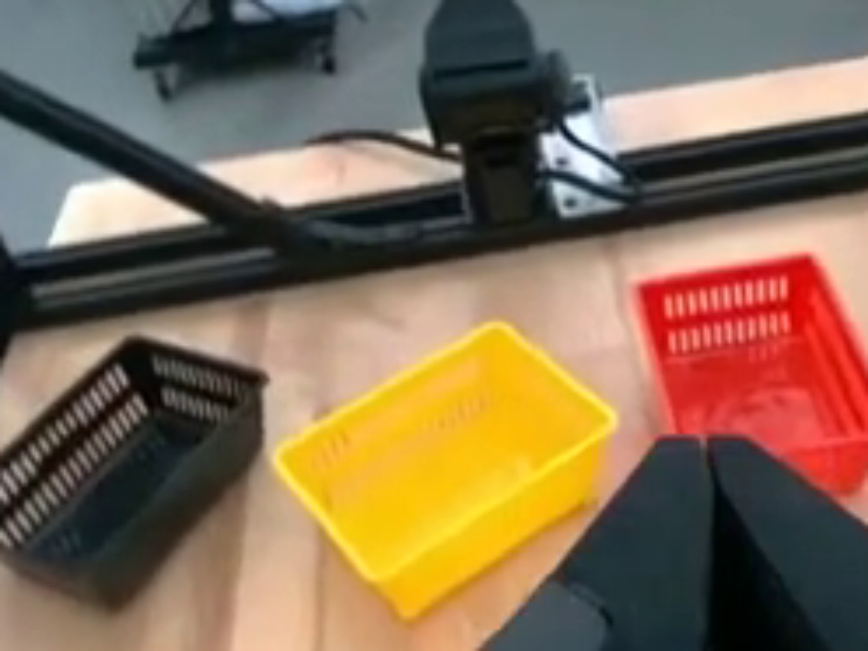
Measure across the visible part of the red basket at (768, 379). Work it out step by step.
Physical size ≈ 11.8 cm
Edges: (665, 406), (862, 360)
Apparent size = √((862 − 665)² + (406 − 360)²) = 202 px
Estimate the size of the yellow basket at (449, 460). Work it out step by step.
Physical size ≈ 15.2 cm
Edges: (334, 539), (574, 382)
Apparent size = √((574 − 334)² + (539 − 382)²) = 287 px
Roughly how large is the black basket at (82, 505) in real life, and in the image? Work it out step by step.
Physical size ≈ 15.2 cm
Edges: (21, 570), (213, 361)
Apparent size = √((213 − 21)² + (570 − 361)²) = 284 px
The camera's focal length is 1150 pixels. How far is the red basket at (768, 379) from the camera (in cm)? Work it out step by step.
Distance from the camera = focal length × physical size / apparent size = 1150 × 11.8 / 202 = 67.2 cm
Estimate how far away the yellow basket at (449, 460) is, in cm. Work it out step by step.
Distance from the camera = focal length × physical size / apparent size = 1150 × 15.2 / 287 = 60.9 cm
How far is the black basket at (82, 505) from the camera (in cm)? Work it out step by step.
Distance from the camera = focal length × physical size / apparent size = 1150 × 15.2 / 284 = 61.5 cm
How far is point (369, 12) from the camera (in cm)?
289.8
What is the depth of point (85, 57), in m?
2.827
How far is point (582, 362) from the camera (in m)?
0.702
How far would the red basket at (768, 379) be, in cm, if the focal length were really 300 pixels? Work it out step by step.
Distance from the camera = focal length × physical size / apparent size = 300 × 11.8 / 202 = 17.5 cm
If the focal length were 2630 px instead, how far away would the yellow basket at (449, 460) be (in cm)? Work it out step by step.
Distance from the camera = focal length × physical size / apparent size = 2630 × 15.2 / 287 = 139.3 cm
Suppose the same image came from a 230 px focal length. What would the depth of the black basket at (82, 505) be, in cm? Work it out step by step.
Distance from the camera = focal length × physical size / apparent size = 230 × 15.2 / 284 = 12.3 cm
